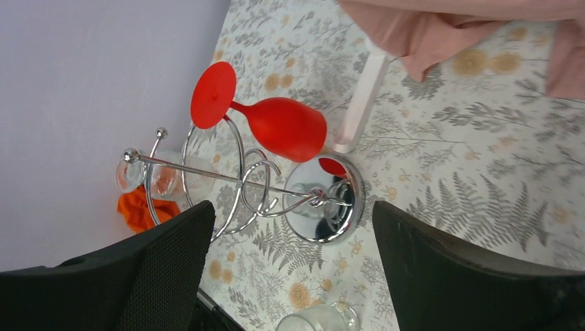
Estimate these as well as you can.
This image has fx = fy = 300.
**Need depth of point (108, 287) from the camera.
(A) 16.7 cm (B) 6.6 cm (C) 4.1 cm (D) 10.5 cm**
B

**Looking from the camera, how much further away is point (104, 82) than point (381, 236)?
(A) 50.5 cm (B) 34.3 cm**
A

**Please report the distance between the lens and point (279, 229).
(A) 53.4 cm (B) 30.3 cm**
A

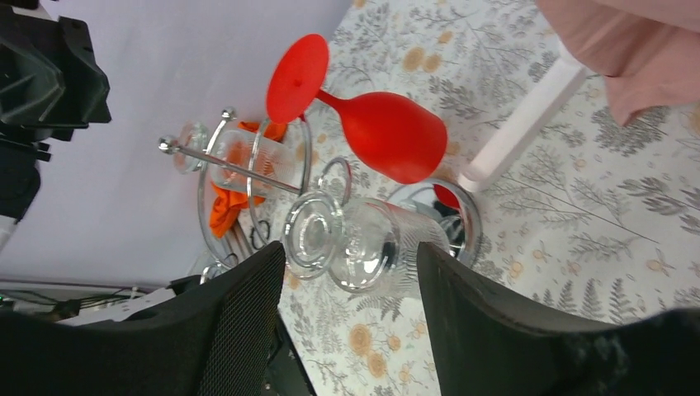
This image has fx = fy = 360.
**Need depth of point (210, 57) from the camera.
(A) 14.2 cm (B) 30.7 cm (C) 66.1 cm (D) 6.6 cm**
C

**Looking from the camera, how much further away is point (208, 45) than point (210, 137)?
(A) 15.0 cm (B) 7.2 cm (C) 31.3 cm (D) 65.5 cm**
C

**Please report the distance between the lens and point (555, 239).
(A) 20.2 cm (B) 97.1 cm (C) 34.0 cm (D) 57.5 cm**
C

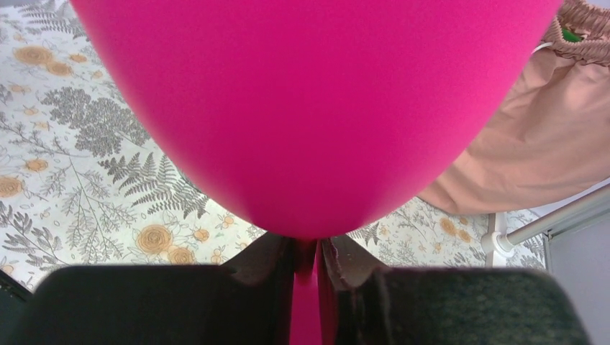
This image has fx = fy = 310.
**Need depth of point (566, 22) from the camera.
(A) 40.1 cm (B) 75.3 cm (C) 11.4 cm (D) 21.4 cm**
A

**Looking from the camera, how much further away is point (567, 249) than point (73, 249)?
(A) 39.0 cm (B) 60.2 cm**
A

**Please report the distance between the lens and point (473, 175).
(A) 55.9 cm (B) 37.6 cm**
A

